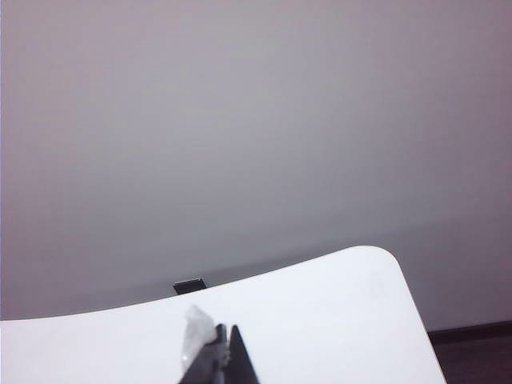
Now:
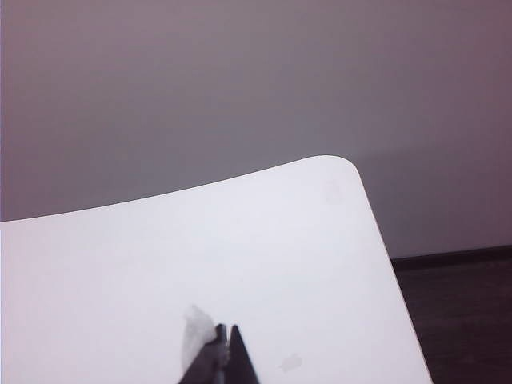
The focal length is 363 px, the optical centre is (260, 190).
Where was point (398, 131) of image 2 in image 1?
[434, 206]
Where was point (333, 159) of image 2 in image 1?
[373, 250]
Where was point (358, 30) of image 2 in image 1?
[384, 121]
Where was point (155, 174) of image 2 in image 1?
[202, 253]
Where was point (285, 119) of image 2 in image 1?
[322, 200]
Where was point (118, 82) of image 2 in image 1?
[172, 177]
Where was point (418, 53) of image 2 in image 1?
[444, 136]
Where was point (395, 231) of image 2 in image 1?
[443, 303]
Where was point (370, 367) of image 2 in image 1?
out of view
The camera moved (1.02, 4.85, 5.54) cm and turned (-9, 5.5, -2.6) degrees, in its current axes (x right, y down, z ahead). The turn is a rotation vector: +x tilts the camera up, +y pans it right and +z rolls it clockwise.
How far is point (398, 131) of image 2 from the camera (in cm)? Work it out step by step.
Same point in image 1: (434, 206)
Lens distortion: small
With the camera's turn undone = (434, 206) rotated by (9, -5.5, 2.6) degrees = (394, 156)
Shift in y = 156 - 131 = 25 px
Pixels from centre = 156 - 190 = -34 px
Depth = (focal length × move down - pixels from centre × move ahead) / shift = (363 × 4.85 - (-34) × 5.54) / 25 = (1760.55 - (-188.36)) / 25 = 1948.91 / 25 = 78.0 cm
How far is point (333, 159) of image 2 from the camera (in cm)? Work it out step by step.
Same point in image 1: (373, 250)
Lens distortion: small
With the camera's turn undone = (373, 250) rotated by (9, -5.5, 2.6) degrees = (333, 196)
Shift in y = 196 - 159 = 37 px
Pixels from centre = 196 - 190 = 6 px
Depth = (focal length × move down - pixels from centre × move ahead) / shift = (363 × 4.85 - 6 × 5.54) / 37 = (1760.55 - 33.24) / 37 = 1727.31 / 37 = 46.7 cm
